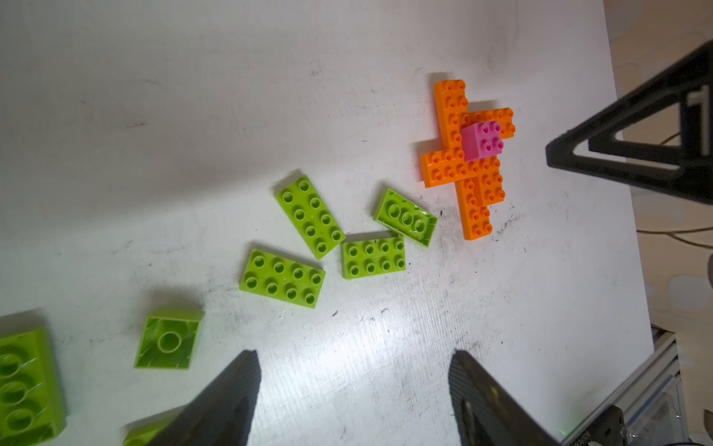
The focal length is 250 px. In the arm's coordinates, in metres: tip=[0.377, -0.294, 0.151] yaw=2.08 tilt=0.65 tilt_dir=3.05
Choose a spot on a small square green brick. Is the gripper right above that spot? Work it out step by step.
Small square green brick: pixel (169, 340)
Spot straight below the gripper: (297, 296)
Offset right in the picture ~ -0.086 m
Offset up in the picture ~ -0.018 m
Picture right, in the arm's axes = (cos(yaw), sin(yaw)) = (cos(2.08), sin(2.08)) = (-0.487, 0.873)
Picture up, in the arm's axes = (-sin(yaw), cos(yaw)) = (-0.873, -0.487)
Move = offset right * picture right + offset up * picture up = -0.086 * (-0.487, 0.873) + (-0.018) * (-0.873, -0.487) = (0.058, -0.066) m
Goal = tip + move = (0.377, -0.294) + (0.058, -0.066) = (0.435, -0.360) m
Distance to move = sqrt(0.058**2 + (-0.066)**2) = 0.088 m
Lined up (within 0.02 m)? 0.088 >= 0.02, so no
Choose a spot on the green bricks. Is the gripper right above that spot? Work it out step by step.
Green bricks: pixel (283, 278)
Spot straight below the gripper: (297, 296)
Offset right in the picture ~ -0.011 m
Offset up in the picture ~ 0.014 m
Picture right, in the arm's axes = (cos(yaw), sin(yaw)) = (cos(2.08), sin(2.08)) = (-0.487, 0.873)
Picture up, in the arm's axes = (-sin(yaw), cos(yaw)) = (-0.873, -0.487)
Move = offset right * picture right + offset up * picture up = -0.011 * (-0.487, 0.873) + 0.014 * (-0.873, -0.487) = (-0.007, -0.016) m
Goal = tip + move = (0.377, -0.294) + (-0.007, -0.016) = (0.370, -0.310) m
Distance to move = sqrt((-0.007)**2 + (-0.016)**2) = 0.017 m
Lined up (within 0.02 m)? 0.017 < 0.02, so yes
